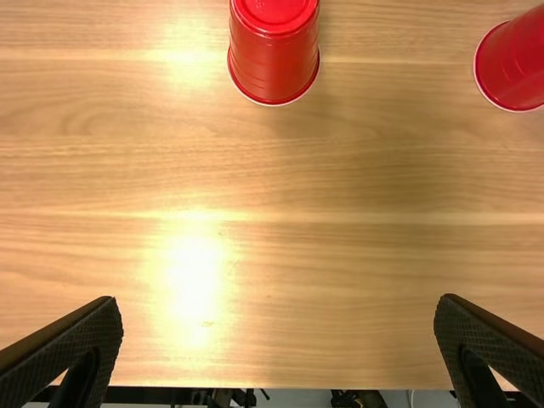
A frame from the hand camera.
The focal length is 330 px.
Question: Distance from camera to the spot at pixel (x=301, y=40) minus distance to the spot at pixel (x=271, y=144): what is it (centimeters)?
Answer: around -9.4 centimeters

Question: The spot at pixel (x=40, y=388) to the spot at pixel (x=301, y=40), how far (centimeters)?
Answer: around 25.1 centimeters

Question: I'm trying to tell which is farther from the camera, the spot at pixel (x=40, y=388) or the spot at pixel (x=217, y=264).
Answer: the spot at pixel (x=217, y=264)

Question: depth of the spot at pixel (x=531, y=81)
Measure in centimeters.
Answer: around 30.0 centimeters

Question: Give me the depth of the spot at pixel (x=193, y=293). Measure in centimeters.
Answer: around 34.0 centimeters

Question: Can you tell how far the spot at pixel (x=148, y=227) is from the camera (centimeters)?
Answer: around 33.9 centimeters

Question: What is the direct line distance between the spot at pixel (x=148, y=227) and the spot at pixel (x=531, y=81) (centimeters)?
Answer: around 39.0 centimeters

